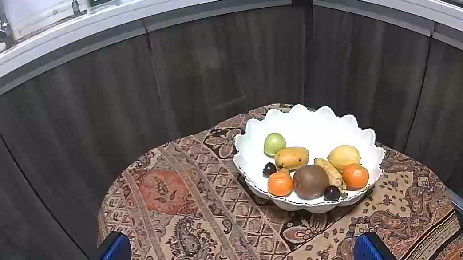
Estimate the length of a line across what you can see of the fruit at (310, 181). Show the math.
Actual size ~ 6.1 cm
Opposite edges: (294, 190), (326, 174)
Size in the image = sqrt((326 - 294)**2 + (190 - 174)**2) = 36 px
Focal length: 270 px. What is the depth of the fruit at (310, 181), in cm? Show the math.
Depth = focal length * actual size / size in the image = 270 * 6.1 / 36 = 45.8 cm
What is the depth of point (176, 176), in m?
0.547
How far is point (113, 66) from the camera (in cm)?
51.2
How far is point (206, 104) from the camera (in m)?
0.696
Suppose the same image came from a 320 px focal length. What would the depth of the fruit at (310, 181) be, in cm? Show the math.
Depth = focal length * actual size / size in the image = 320 * 6.1 / 36 = 54.2 cm
